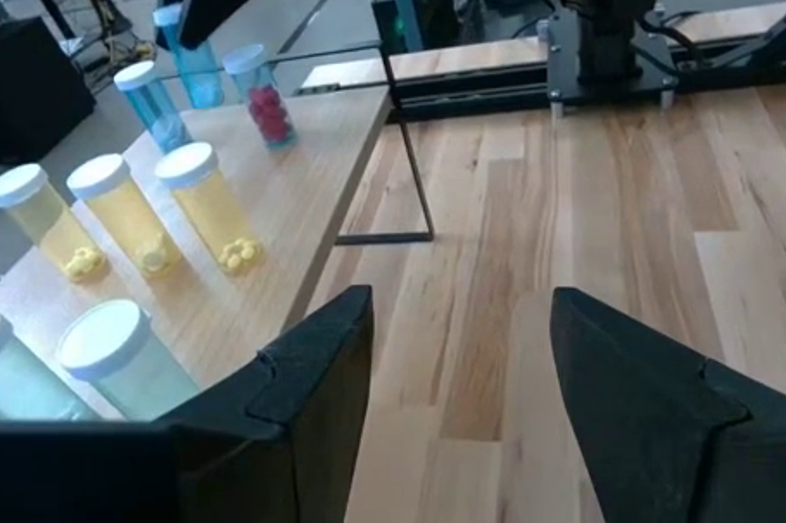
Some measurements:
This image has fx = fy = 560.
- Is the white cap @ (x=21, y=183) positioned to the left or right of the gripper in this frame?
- Left.
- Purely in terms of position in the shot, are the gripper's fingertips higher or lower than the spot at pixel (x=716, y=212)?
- Lower.
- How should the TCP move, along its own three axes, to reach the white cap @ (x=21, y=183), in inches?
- Left 8.0 in; down 0.8 in; forward 6.2 in.
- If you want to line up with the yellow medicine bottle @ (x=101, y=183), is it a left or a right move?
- Left.
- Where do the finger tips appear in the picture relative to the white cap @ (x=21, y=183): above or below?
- Below.
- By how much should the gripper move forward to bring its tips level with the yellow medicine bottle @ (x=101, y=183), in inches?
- About 5.6 in.
